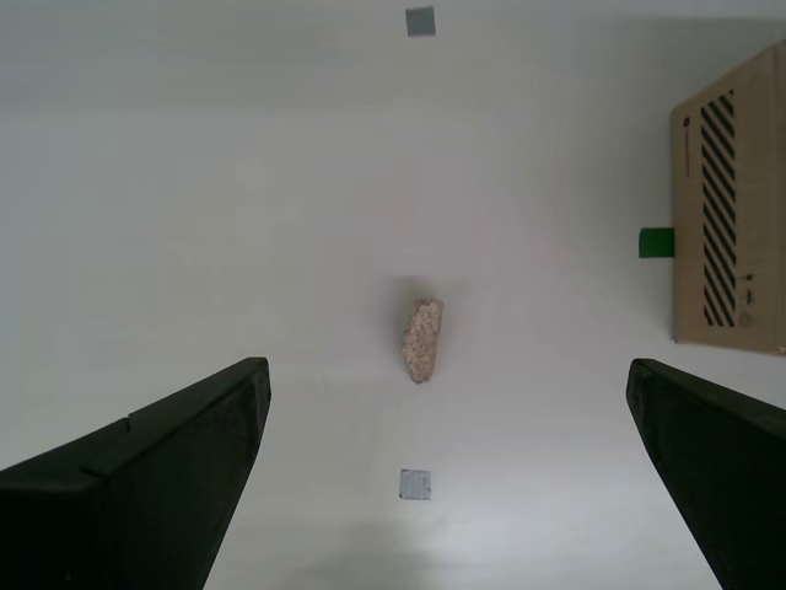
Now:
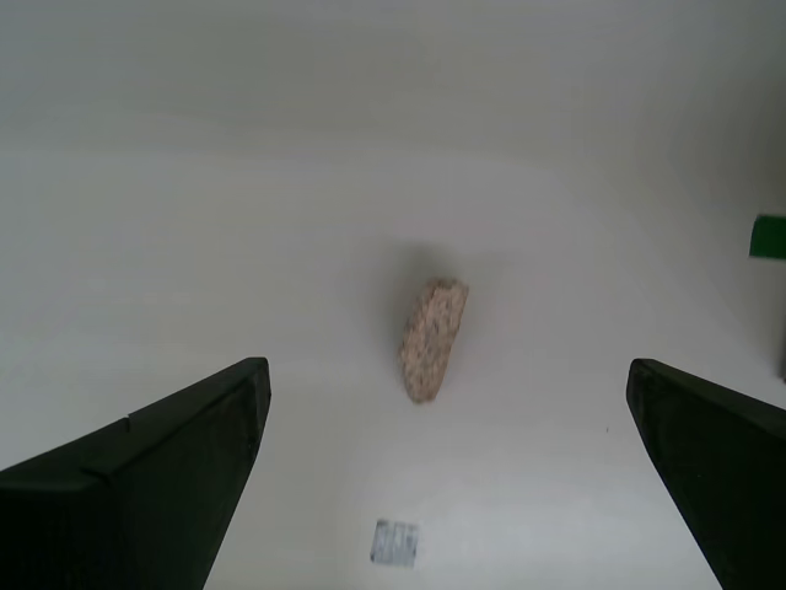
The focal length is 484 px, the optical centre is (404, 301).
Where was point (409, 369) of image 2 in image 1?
[409, 360]
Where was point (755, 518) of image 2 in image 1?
on the gripper
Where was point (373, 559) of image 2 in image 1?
[401, 496]
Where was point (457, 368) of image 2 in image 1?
[443, 357]
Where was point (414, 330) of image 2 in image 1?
[408, 333]
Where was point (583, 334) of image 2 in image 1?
[528, 325]
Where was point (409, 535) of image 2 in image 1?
[424, 477]
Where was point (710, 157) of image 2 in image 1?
[601, 194]
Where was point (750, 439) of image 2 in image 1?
on the gripper
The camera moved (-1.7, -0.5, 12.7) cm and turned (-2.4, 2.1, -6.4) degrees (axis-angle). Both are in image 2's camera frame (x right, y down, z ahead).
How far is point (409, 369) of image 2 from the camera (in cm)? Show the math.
In image 1: (409, 360)
Lens distortion: small
Without the rotation = (409, 360) rotated by (2.4, -2.1, 6.4) degrees = (386, 339)
Parallax in y = 339 - 369 = -30 px
Pixels from centre = 339 - 301 = 38 px
Depth = (focal length * move down - pixels from centre * move ahead) / parallax = (484 * (-0.5) - 38 * 12.7) / (-30) = (-242 - 482.6) / (-30) = -724.6 / (-30) = 24.2 cm
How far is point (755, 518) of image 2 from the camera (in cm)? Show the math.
In image 1: it moves with the camera, so can't triangulate
Estimated depth ~ 7.2 cm
